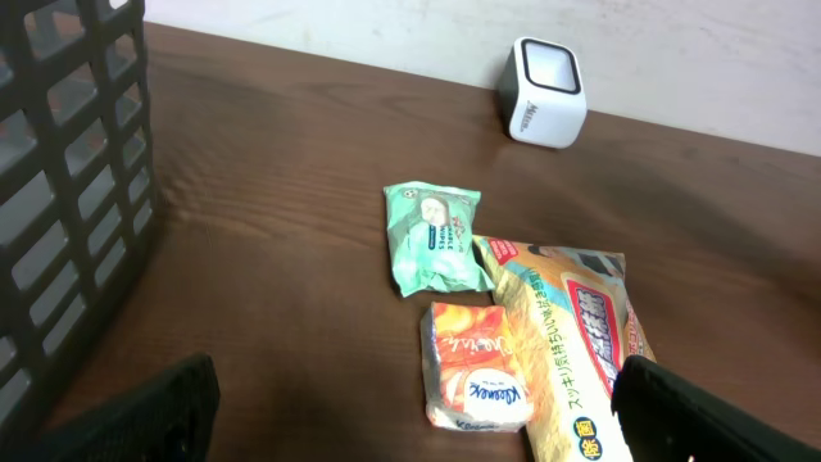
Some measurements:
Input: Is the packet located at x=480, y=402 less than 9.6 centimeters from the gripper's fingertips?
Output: No
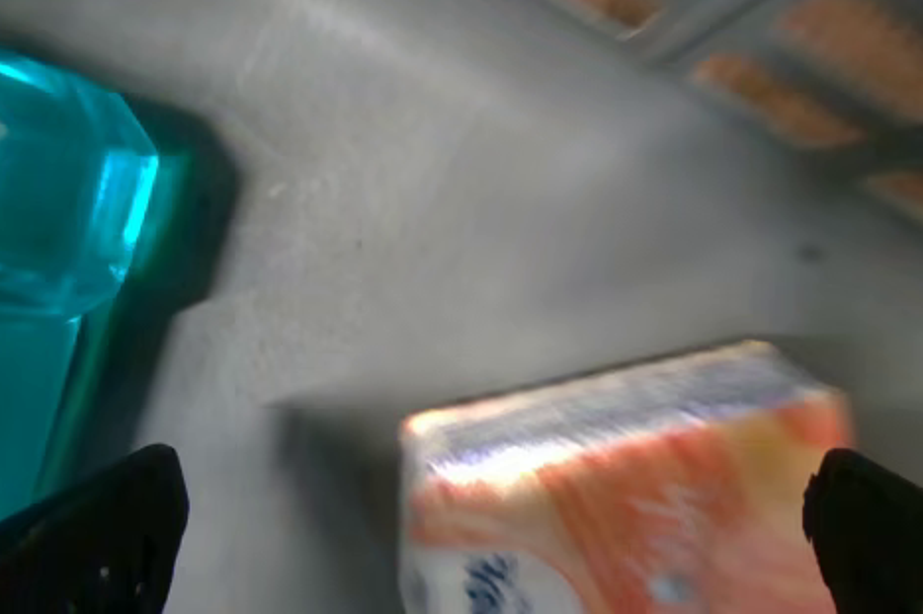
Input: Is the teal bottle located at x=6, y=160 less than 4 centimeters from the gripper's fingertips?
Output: No
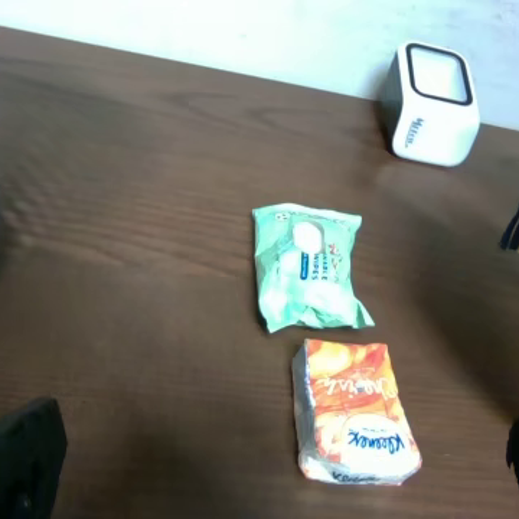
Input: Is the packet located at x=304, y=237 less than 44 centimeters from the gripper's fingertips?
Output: Yes
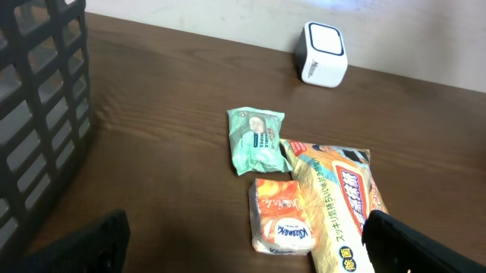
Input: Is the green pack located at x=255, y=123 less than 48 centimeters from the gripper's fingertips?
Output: Yes
